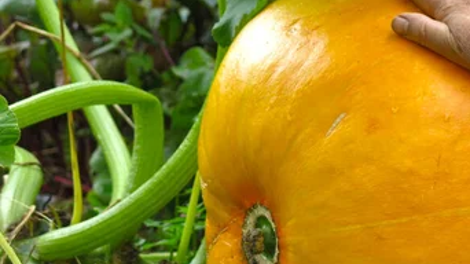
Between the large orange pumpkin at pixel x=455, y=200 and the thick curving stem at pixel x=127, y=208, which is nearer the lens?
the large orange pumpkin

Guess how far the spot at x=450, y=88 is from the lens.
1.63 metres

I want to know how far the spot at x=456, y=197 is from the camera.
1.60 metres

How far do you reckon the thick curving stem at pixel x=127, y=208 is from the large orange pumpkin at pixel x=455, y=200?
0.45 metres

